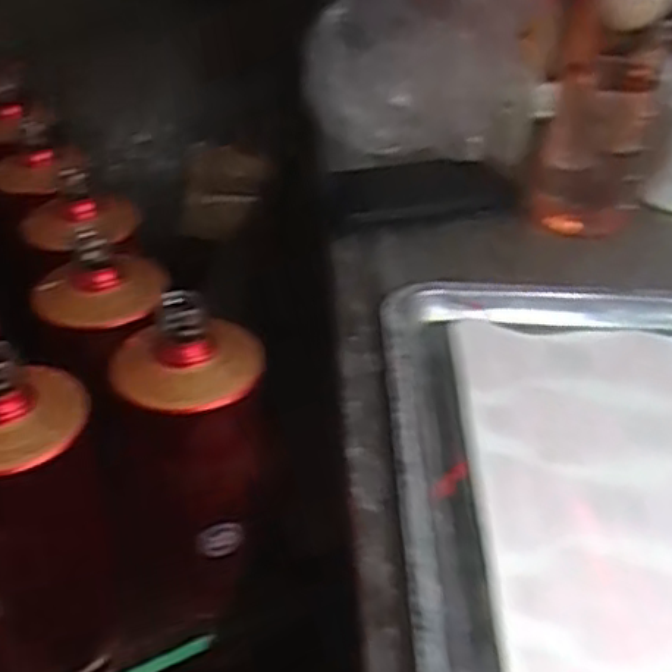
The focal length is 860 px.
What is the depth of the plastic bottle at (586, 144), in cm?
64.3
